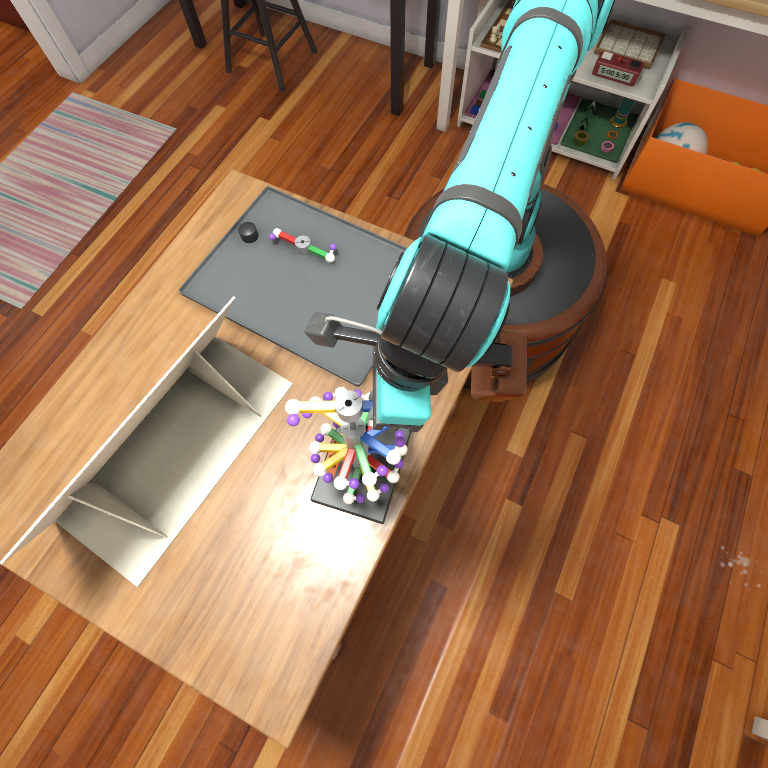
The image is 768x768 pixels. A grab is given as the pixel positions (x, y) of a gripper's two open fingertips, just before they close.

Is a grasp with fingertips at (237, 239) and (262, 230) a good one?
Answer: Yes

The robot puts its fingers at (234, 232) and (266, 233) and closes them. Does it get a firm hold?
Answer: Yes

